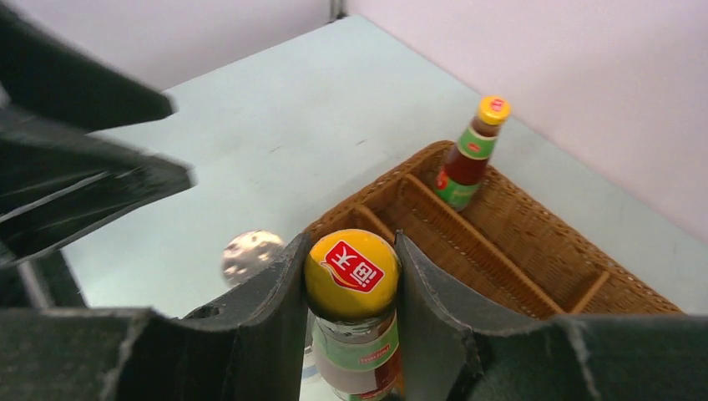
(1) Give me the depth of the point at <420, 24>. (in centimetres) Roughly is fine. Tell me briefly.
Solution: Close to 72 cm.
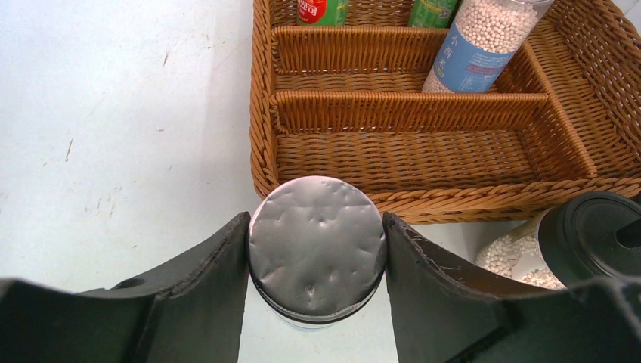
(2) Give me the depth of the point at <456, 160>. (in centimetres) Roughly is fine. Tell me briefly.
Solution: Close to 32 cm.
